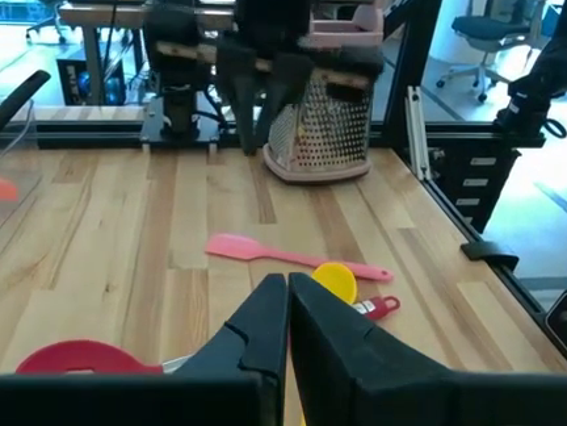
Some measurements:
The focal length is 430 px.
Less than 6000 millimetres between the lens and the surface at 478,61? Answer: Yes.
Is the surface at 71,258 farther from the camera than the surface at 135,54, or is it the other way around? Answer: surface at 135,54
Depth reading at the surface at 357,317 (millimetres)? Number only. Answer: 80
How far is the surface at 383,78 from where the picture was taken (millimetres)? Number only. Answer: 732
how far is the surface at 383,78 from the surface at 478,61 in real life
Answer in millimetres. Number only. Answer: 3730
In this picture, how far from the camera is the surface at 429,208 (millimetres)? Number only. Answer: 602
